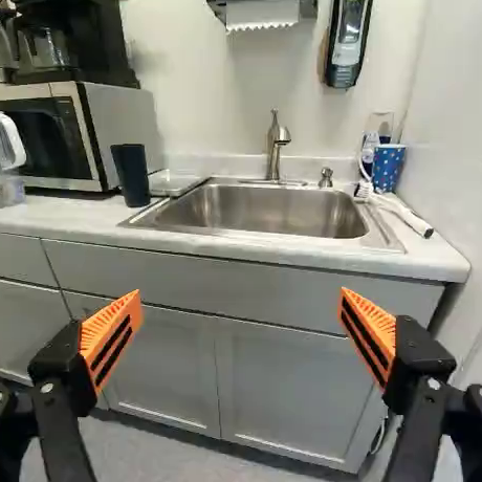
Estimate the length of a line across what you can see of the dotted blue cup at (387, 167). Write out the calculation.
Real size ≈ 8.4 cm
Edges: (373, 166), (401, 169)
Size in the image = √((401 - 373)² + (169 - 166)²) = 28 px
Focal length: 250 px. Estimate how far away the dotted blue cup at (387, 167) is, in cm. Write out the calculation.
Distance = focal length · real size / size in the image = 250 · 8.4 / 28 = 75.0 cm
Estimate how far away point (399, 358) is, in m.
0.113
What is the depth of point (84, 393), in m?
0.116
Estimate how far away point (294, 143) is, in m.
0.980
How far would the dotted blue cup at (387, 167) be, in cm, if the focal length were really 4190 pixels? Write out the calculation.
Distance = focal length · real size / size in the image = 4190 · 8.4 / 28 = 1257.0 cm
